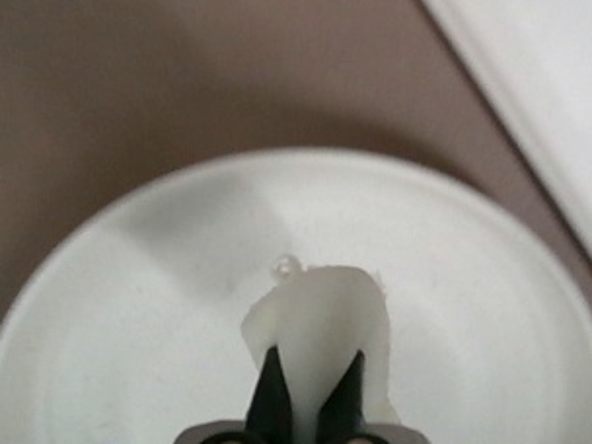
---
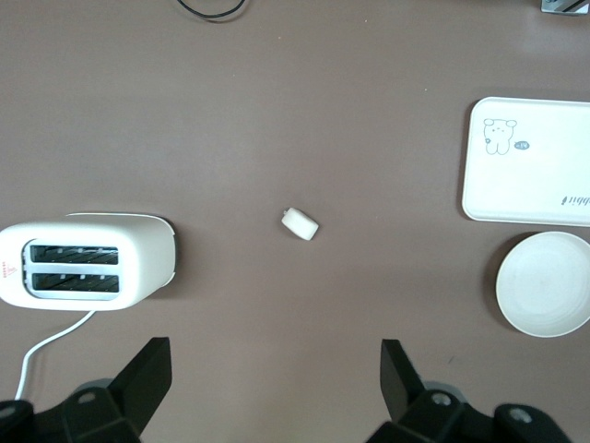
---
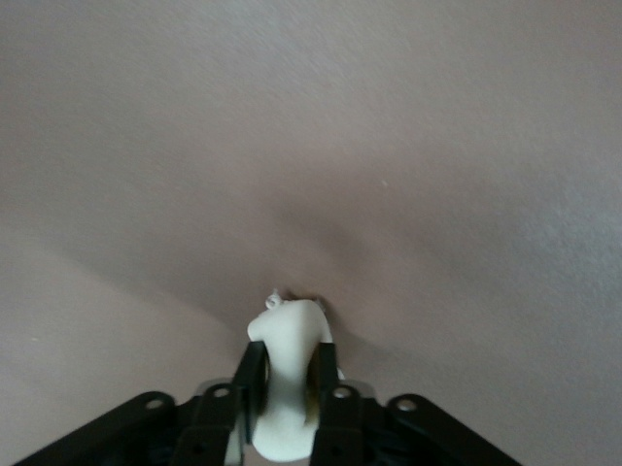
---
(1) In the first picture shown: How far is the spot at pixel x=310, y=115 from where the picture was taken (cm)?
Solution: 23.8 centimetres
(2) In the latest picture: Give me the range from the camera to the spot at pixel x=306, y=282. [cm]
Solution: 17.0 centimetres
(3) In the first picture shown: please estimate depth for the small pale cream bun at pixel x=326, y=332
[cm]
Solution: 15.1 centimetres
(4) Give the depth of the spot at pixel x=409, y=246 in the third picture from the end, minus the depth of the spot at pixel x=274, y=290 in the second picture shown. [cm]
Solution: -44.0 centimetres
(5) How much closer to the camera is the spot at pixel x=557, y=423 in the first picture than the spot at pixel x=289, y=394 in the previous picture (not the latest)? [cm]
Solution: 44.4 centimetres
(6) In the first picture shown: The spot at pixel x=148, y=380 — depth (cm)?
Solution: 26.4 centimetres
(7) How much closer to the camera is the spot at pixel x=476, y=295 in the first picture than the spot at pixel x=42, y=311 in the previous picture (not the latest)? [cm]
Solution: 44.3 centimetres
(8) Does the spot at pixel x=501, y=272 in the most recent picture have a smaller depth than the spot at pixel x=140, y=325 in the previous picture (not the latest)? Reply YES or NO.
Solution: YES
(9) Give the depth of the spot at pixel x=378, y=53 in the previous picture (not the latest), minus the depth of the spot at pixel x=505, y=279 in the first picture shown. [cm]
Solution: 39.4 centimetres
